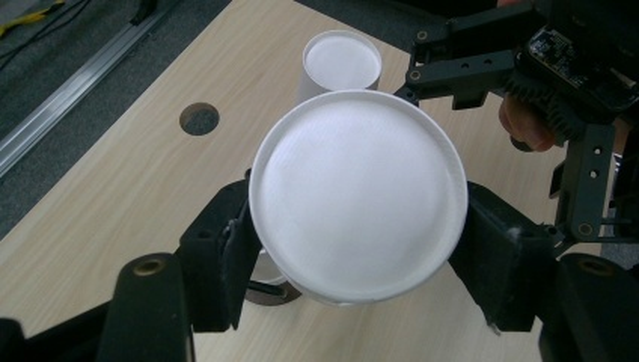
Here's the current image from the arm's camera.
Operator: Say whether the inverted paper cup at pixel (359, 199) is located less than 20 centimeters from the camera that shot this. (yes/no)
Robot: Yes
